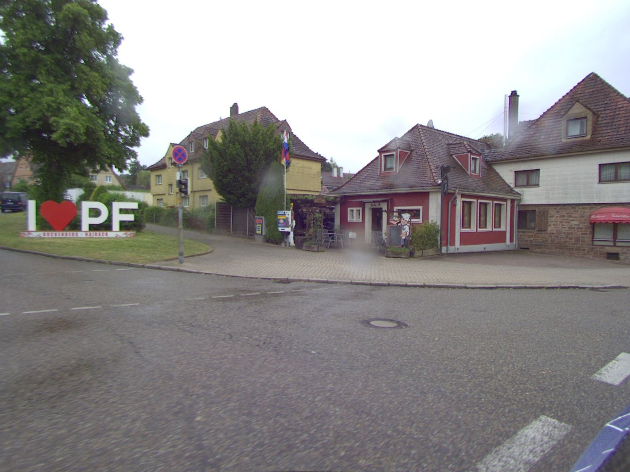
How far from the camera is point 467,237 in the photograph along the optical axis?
71.6ft

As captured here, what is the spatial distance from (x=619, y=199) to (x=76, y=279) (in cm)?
2614

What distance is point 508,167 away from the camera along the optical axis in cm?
2638

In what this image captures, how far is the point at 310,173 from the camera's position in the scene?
120ft

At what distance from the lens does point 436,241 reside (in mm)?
18937

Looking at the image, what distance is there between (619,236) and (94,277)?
2601 centimetres

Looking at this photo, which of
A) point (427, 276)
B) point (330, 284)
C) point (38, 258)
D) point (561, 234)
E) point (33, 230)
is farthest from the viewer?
point (561, 234)

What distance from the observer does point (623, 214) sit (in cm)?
2149

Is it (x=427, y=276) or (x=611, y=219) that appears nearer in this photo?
(x=427, y=276)

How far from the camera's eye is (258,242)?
2094cm

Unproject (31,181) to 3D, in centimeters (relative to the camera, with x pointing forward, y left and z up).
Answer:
(2334, 1727, 317)

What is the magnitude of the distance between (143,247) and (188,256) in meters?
2.60

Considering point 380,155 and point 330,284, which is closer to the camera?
point 330,284

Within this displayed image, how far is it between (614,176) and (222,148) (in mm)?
22050

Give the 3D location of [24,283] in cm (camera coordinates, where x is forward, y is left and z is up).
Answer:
(919, 696, -109)

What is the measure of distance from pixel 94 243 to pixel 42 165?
11494mm

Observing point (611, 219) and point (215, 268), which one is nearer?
point (215, 268)

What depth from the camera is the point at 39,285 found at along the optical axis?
30.0 ft

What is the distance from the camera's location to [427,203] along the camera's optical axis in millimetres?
20194

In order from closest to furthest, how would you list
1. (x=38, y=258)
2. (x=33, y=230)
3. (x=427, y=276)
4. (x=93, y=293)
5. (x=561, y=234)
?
(x=93, y=293) → (x=427, y=276) → (x=38, y=258) → (x=33, y=230) → (x=561, y=234)

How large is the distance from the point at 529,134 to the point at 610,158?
5.29m

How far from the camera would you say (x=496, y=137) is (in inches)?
1217

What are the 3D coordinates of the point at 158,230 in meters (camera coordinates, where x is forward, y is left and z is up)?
(24.84, 10.04, 0.35)
